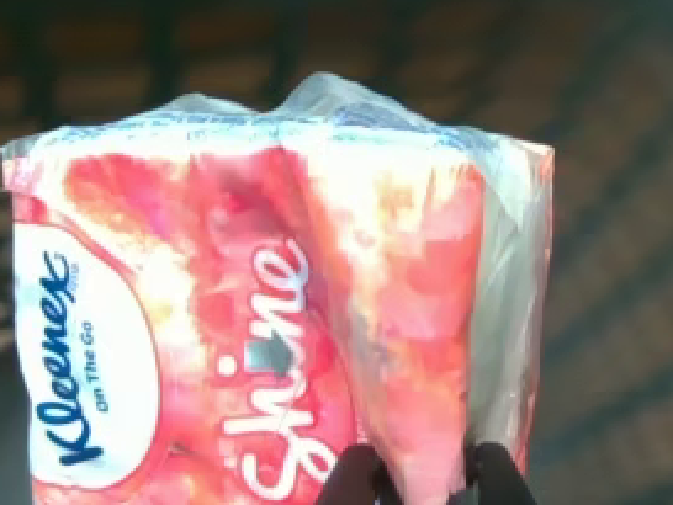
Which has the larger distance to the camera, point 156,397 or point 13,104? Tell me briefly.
The more distant is point 13,104.
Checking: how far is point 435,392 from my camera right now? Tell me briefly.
Roughly 8.6 centimeters from the viewpoint.
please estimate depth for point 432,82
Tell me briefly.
Approximately 28.7 centimeters.
